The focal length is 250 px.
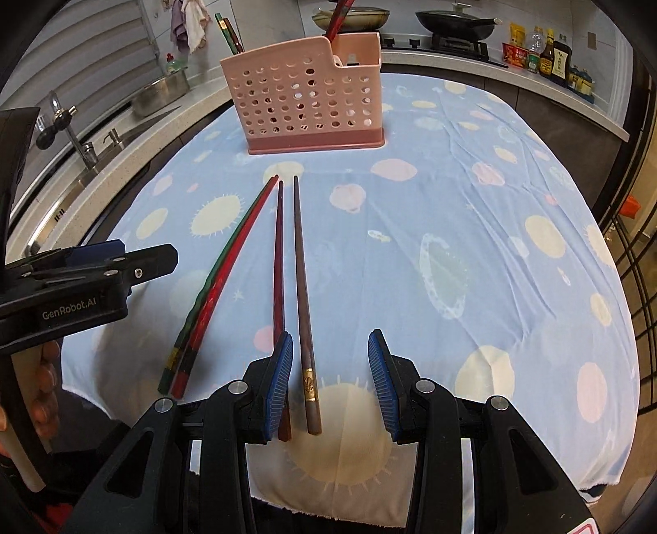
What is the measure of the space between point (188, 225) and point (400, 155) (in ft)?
0.821

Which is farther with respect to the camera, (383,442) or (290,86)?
(290,86)

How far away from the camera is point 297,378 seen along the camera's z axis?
144mm

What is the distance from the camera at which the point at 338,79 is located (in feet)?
0.692

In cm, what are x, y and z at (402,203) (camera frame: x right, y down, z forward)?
(6.4, -6.4, 21.4)

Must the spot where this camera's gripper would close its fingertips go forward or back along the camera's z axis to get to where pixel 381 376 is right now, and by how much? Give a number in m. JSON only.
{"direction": "back", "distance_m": 0.035}

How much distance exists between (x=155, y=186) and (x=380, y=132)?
0.349m

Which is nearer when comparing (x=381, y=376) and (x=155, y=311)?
(x=381, y=376)

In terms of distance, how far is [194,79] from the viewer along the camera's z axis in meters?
0.723

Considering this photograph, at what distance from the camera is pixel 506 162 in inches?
9.50

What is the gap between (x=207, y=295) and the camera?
18.6cm

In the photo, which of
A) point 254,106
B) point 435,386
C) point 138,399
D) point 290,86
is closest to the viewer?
point 435,386

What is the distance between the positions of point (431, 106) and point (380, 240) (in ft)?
1.134

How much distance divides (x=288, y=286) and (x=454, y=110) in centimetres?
41.8

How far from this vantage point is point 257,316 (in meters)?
0.172

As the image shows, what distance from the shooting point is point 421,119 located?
0.318 m

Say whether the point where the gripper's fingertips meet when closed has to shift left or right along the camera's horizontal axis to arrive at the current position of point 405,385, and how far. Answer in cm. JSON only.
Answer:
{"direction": "right", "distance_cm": 2.5}

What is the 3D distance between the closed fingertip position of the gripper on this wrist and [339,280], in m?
0.061

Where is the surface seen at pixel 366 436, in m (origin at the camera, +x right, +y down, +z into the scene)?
(0.020, 0.088, 0.119)

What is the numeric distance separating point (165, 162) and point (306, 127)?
346 mm

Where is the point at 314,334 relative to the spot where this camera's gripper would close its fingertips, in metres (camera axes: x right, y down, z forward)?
(-0.011, 0.001, 0.030)

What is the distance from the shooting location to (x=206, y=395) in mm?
142

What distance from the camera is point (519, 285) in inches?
6.05

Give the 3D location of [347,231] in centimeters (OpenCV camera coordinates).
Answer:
(1.4, -3.6, 20.5)

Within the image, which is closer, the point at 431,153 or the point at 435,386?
the point at 435,386

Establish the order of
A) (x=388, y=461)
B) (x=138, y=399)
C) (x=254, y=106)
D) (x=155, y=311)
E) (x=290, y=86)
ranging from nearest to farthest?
(x=388, y=461)
(x=138, y=399)
(x=155, y=311)
(x=290, y=86)
(x=254, y=106)

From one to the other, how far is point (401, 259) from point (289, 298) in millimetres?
86
